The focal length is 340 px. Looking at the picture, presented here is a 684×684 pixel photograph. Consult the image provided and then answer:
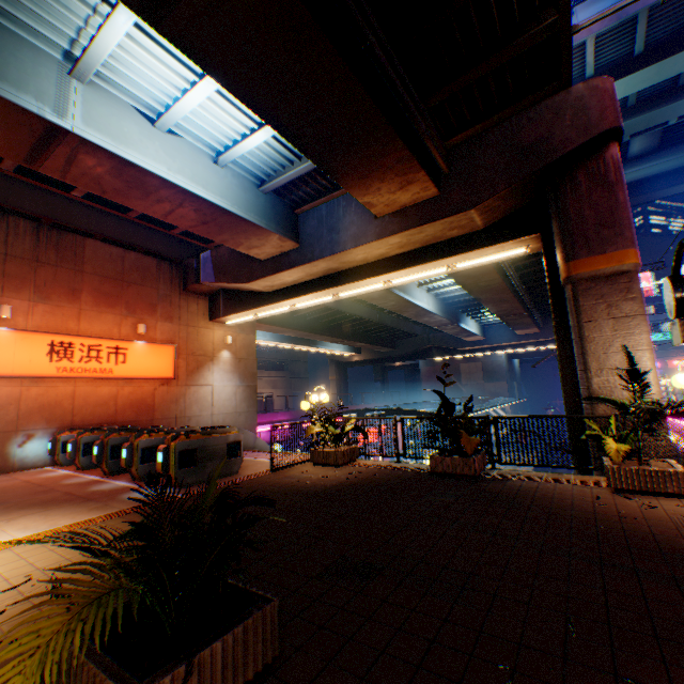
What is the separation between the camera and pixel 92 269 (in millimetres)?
13953

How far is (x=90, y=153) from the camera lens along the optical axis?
25.6ft

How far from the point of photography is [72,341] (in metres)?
12.9

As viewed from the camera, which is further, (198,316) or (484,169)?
(198,316)

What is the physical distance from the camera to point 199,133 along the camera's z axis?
9.34m

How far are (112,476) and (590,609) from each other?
11.1 meters

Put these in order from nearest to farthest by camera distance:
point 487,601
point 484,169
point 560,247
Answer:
1. point 487,601
2. point 560,247
3. point 484,169

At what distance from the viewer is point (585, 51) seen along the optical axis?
23375 millimetres

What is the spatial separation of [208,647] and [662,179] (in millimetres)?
58321

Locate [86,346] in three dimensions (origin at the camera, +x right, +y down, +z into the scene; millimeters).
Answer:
(-9923, 186, 13258)

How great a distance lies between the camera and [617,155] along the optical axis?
830 cm

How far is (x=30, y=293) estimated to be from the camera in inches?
481

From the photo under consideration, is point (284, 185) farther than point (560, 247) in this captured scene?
Yes

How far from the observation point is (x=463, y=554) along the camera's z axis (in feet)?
13.3

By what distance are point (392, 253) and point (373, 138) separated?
476 centimetres

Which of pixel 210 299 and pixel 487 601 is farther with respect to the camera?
pixel 210 299

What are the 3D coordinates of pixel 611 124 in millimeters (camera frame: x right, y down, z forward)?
(6242, -5030, 7910)

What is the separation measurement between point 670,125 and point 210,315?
4547 cm

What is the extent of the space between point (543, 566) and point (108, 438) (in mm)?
10860

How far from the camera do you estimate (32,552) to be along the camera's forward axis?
473 cm

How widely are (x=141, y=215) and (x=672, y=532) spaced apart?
17.0 meters

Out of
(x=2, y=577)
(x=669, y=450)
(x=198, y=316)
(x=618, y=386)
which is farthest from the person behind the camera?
(x=198, y=316)

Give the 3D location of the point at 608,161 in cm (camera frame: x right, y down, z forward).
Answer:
(642, -434, 823)
